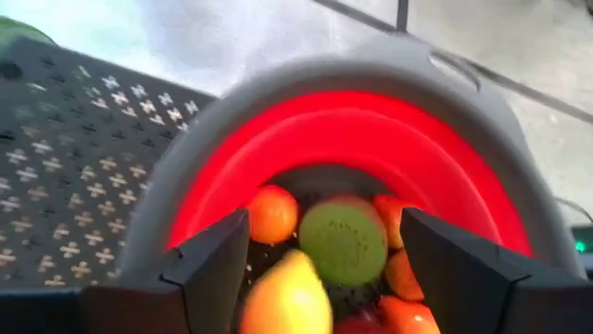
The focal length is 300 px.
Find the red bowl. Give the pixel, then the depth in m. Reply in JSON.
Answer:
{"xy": [371, 121], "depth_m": 0.158}

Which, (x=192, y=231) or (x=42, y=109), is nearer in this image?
(x=192, y=231)

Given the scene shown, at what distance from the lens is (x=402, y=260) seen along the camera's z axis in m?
0.159

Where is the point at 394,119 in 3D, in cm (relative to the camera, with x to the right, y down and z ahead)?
(4.9, -2.5, 15.8)

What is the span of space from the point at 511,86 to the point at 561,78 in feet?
2.073

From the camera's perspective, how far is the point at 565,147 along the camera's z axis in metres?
2.060

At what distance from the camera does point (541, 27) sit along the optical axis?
8.013ft

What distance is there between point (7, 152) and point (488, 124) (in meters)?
0.242

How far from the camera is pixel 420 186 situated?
0.567ft

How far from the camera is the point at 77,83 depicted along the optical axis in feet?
0.549

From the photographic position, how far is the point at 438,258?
0.082 m

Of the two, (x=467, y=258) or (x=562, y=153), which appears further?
(x=562, y=153)

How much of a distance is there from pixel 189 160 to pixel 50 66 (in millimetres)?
133

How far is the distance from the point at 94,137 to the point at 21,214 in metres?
0.049

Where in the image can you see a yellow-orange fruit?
(287,299)

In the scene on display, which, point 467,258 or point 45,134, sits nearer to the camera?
point 467,258

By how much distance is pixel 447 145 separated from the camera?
161 millimetres

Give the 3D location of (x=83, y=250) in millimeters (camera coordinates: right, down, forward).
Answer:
(-107, 41, 146)
